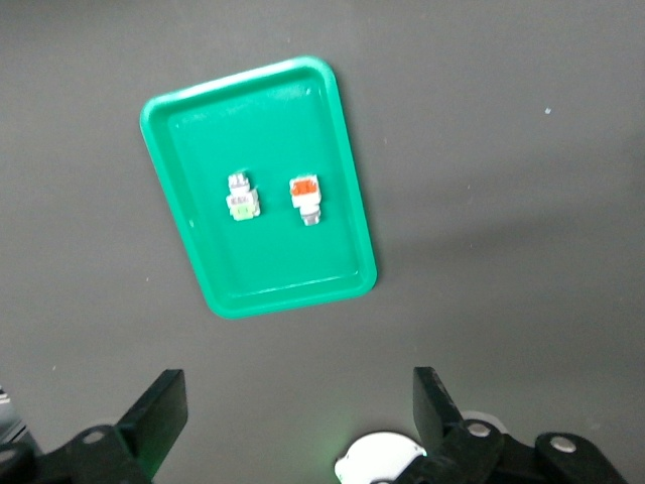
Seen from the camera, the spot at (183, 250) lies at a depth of 60.1 centimetres.
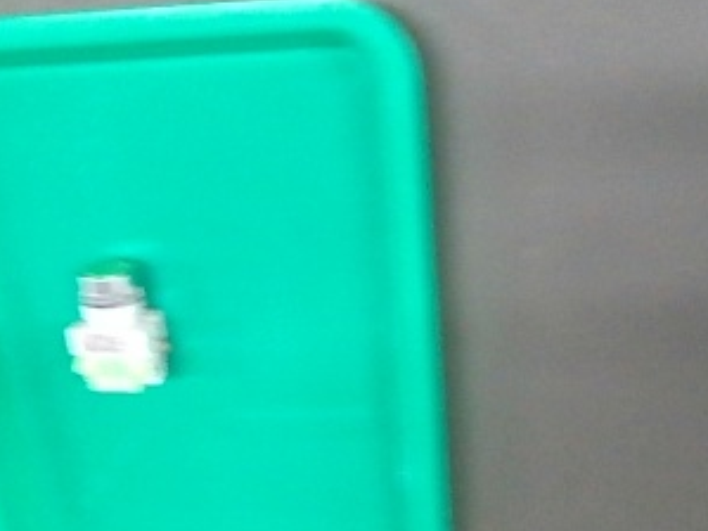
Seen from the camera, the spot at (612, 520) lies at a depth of 48.1 centimetres.
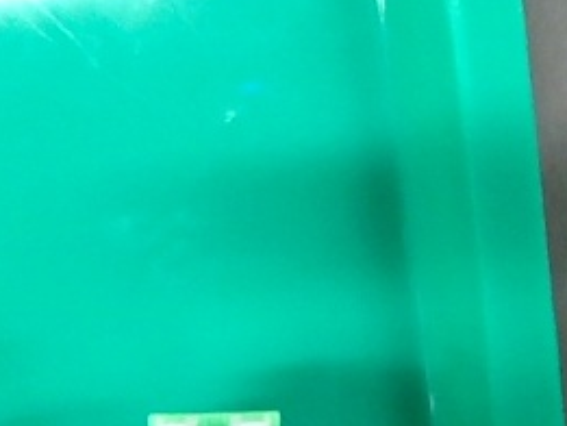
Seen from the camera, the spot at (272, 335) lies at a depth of 20.2 centimetres.
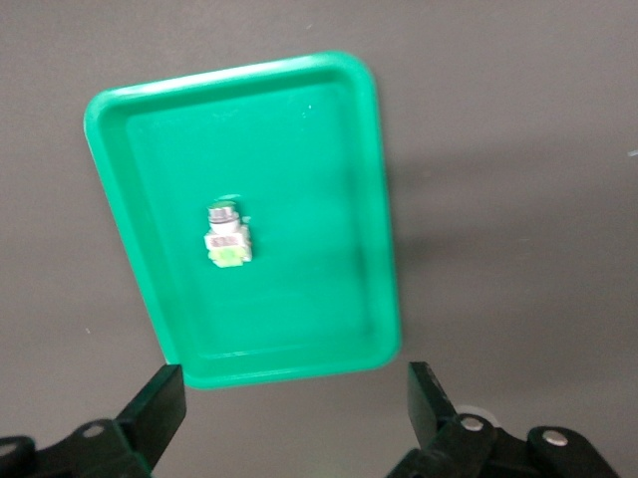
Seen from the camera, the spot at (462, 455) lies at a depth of 9.0 centimetres.
